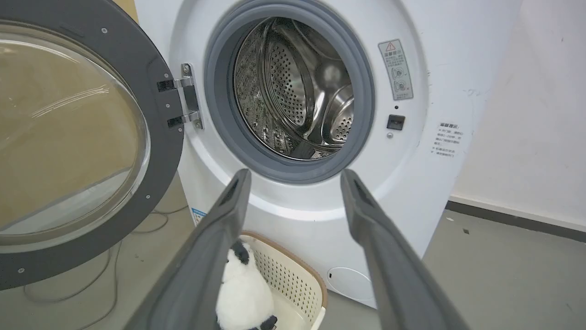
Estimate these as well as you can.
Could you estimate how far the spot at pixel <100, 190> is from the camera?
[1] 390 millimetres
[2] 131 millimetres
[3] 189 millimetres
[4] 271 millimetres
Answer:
1
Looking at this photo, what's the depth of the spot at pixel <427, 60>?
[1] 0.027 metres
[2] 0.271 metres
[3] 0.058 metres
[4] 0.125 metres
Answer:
2
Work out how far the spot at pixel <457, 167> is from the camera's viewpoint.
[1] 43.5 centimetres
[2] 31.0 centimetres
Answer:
2
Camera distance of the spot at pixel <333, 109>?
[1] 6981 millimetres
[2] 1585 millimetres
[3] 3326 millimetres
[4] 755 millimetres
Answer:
4
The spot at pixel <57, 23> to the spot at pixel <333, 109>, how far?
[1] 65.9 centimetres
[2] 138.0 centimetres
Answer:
1
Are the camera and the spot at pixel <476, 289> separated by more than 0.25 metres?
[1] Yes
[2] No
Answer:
1
